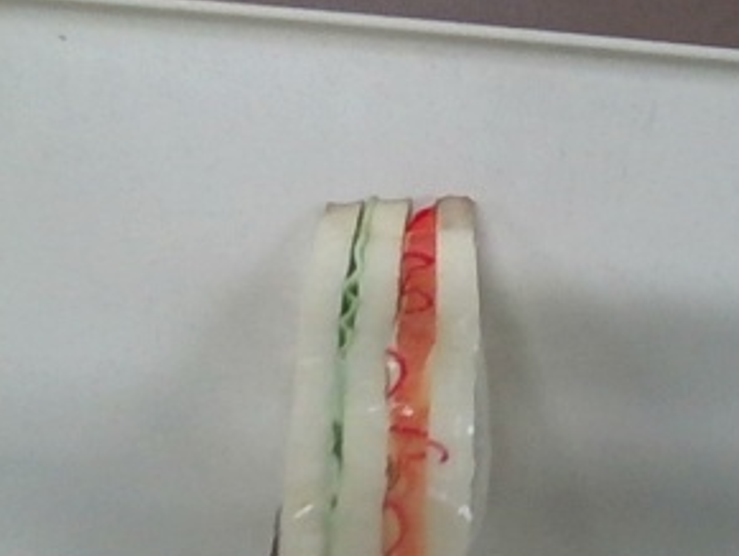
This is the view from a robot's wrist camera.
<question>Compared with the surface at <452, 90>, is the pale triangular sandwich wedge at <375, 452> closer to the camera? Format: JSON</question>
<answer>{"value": true}</answer>
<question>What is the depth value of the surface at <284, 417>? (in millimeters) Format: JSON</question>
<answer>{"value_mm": 327}</answer>
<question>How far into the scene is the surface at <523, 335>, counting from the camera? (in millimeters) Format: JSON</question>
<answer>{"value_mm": 315}</answer>
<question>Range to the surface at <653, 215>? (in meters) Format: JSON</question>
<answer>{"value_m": 0.306}</answer>
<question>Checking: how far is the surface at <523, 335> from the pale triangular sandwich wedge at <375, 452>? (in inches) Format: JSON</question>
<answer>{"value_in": 3.2}</answer>
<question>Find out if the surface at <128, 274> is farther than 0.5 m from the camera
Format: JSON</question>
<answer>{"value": false}</answer>
